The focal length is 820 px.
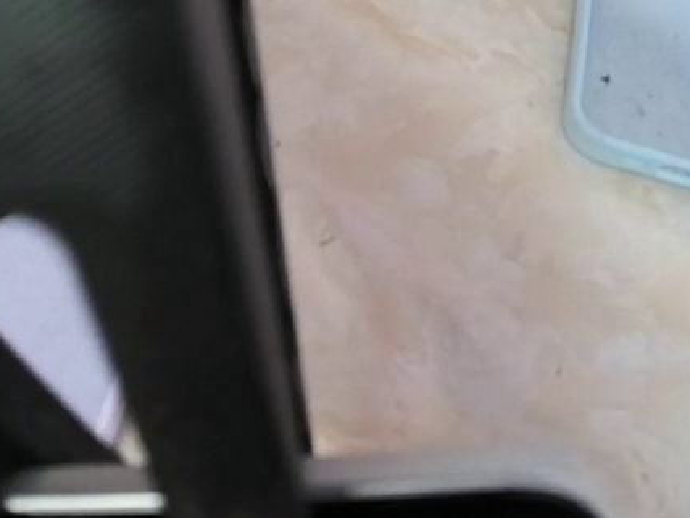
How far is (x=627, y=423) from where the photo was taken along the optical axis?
0.216 m

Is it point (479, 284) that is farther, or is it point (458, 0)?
point (458, 0)

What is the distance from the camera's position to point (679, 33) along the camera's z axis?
29.1 cm

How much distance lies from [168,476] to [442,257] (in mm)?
184

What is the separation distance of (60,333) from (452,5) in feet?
0.576

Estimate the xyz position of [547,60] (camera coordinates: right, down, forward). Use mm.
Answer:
(70, -68, 279)

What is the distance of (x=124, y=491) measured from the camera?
0.230 feet

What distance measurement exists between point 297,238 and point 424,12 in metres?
0.104

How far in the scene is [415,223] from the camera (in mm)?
239

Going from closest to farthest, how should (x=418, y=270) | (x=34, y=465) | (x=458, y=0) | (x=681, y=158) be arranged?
(x=34, y=465), (x=418, y=270), (x=681, y=158), (x=458, y=0)

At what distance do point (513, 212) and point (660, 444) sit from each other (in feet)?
0.260

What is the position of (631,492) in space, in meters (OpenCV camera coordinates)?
(0.076, 0.061, 0.206)

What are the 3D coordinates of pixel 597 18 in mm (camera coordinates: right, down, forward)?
(92, -87, 290)

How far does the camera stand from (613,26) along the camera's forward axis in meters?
0.288

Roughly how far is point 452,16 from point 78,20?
26.0 centimetres

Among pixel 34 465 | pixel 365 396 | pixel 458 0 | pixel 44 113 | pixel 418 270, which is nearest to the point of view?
pixel 44 113

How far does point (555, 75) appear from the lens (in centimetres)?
27.6

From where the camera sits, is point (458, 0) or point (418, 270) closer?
point (418, 270)

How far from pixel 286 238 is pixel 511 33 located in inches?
4.61

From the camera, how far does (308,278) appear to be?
0.740 feet

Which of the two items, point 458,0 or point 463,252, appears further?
point 458,0

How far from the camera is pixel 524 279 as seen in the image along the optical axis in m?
0.234

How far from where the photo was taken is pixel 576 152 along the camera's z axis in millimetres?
260
